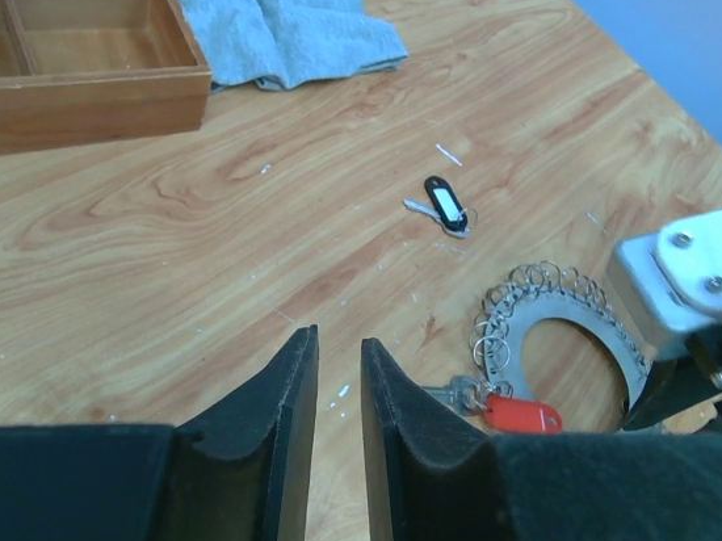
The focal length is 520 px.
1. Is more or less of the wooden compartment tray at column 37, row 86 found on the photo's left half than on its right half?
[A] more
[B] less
[A] more
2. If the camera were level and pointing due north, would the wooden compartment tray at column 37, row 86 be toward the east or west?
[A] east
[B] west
[B] west
